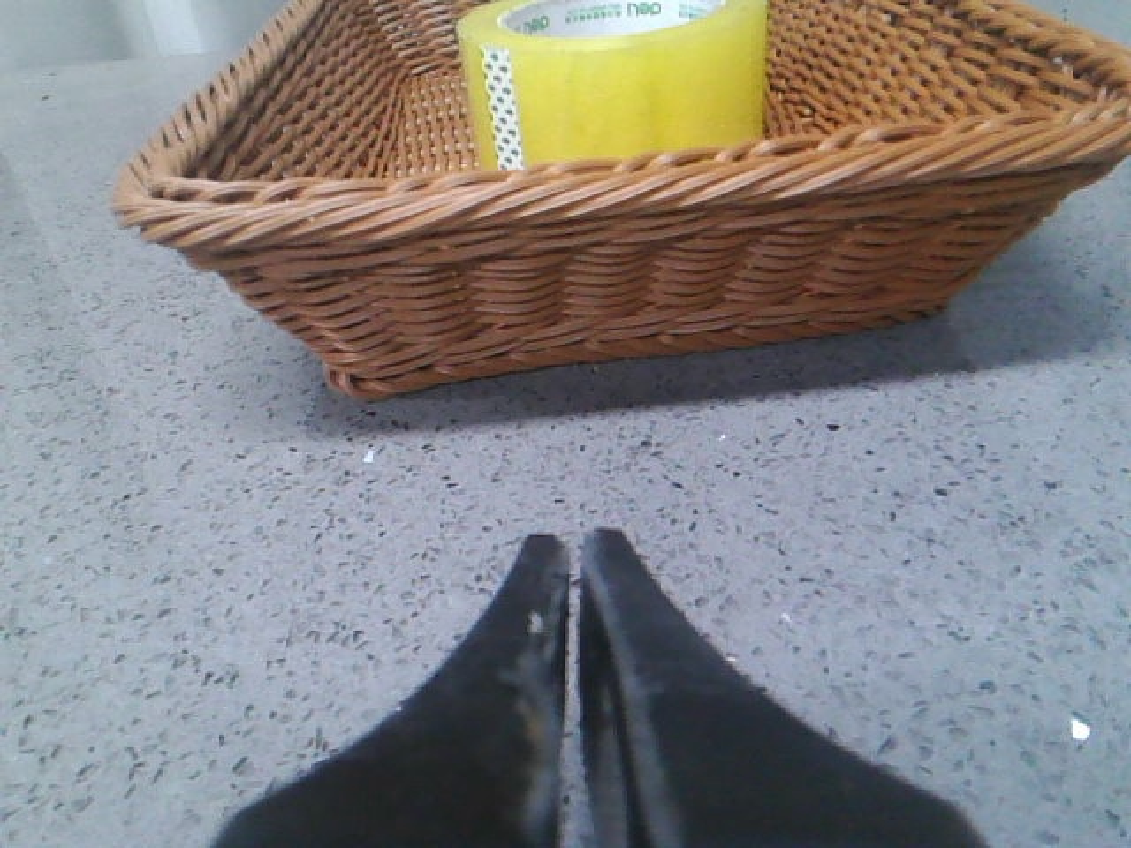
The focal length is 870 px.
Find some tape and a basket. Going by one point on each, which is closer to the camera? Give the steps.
Tape: pixel (610, 80), depth ≈ 27.3 cm
Basket: pixel (621, 265), depth ≈ 19.9 cm
Depths: 19.9 < 27.3
Answer: basket
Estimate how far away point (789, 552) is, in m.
0.180
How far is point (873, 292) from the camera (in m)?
0.224
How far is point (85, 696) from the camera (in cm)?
16.7
